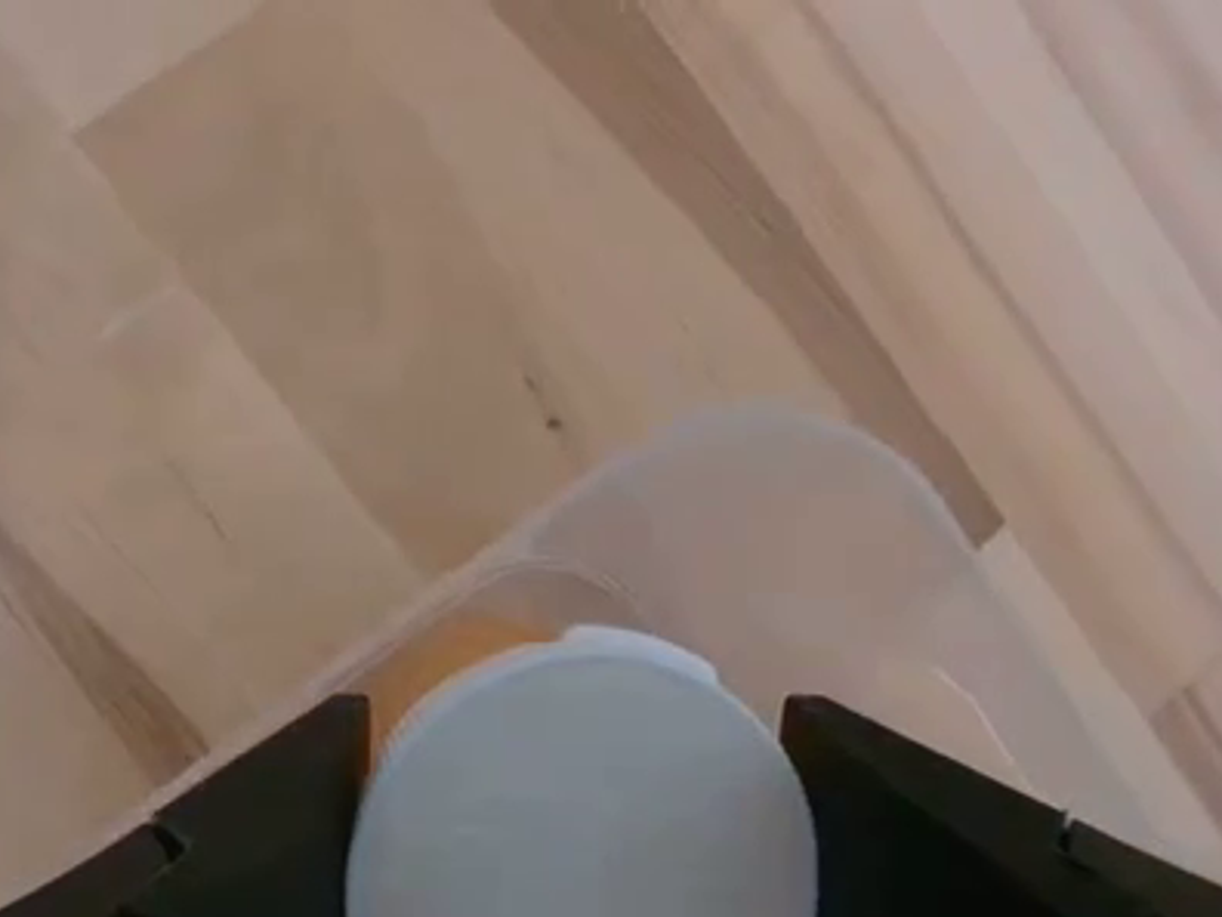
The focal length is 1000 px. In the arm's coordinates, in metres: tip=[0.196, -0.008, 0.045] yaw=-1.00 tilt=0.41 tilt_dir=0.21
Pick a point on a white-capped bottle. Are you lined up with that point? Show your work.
White-capped bottle: at (584, 859)
Where the gripper would land: (589, 732)
Error right in the image ≈ -0.005 m
Error up in the image ≈ -0.008 m
Image right, in the arm's axes = (cos(yaw), sin(yaw)) = (cos(-1.00), sin(-1.00)) = (0.540, -0.841)
Image up, in the arm's axes = (-sin(yaw), cos(yaw)) = (0.841, 0.540)
Move = error right · image right + error up · image up = -0.005 · (0.540, -0.841) + (-0.008) · (0.841, 0.540) = (-0.009, 0.000) m
Target = tip + move = (0.196, -0.008) + (-0.009, 0.000) = (0.187, -0.008) m
Distance to move = √((-0.009)² + 0.000²) = 0.009 m
Lined up (within 0.02 m)? 0.009 < 0.02, so yes
